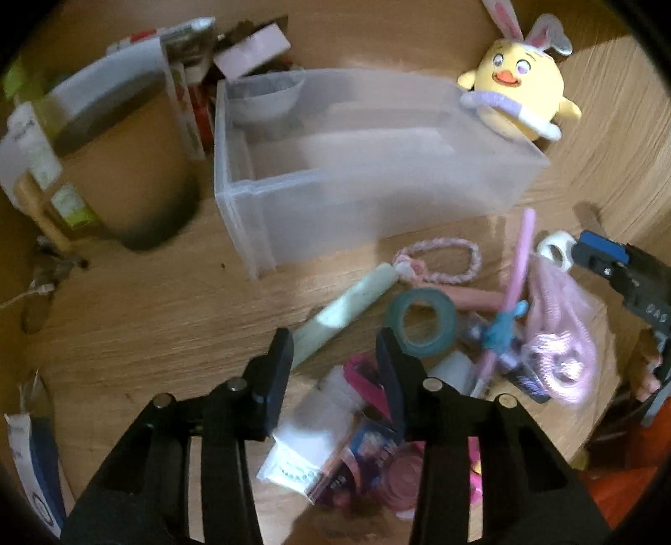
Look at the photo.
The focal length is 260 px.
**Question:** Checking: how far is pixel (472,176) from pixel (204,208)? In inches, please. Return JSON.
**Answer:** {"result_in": 8}

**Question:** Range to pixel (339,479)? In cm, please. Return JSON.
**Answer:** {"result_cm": 9}

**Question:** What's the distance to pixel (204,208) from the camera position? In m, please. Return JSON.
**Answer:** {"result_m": 0.19}

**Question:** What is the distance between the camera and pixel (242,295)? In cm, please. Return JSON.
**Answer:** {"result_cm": 16}

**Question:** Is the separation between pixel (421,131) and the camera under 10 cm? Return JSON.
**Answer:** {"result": false}

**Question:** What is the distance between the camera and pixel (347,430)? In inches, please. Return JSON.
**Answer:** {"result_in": 4}

